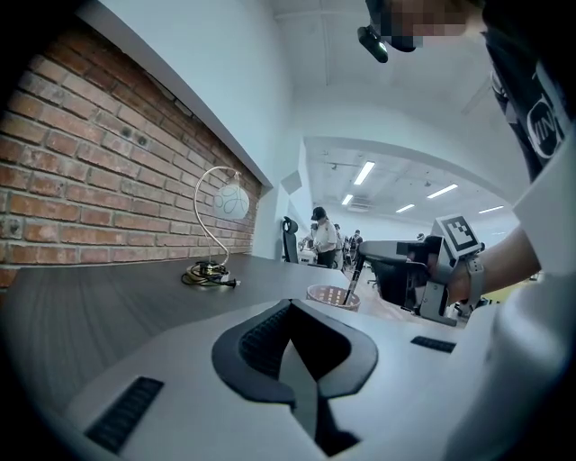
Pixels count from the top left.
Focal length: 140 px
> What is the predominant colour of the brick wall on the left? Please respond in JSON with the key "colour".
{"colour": "reddish-brown"}
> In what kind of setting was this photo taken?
The photo was taken at a table in a bright, open indoor room with white walls and ceiling lights.
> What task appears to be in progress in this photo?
A pen-like object appears to be being placed into or taken out of a round container with a hand-held gripper.
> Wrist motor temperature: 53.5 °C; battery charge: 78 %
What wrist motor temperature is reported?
53.5 °C
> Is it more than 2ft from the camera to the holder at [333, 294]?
No.
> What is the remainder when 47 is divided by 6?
The remainder when 47 is divided by 6 is 5.
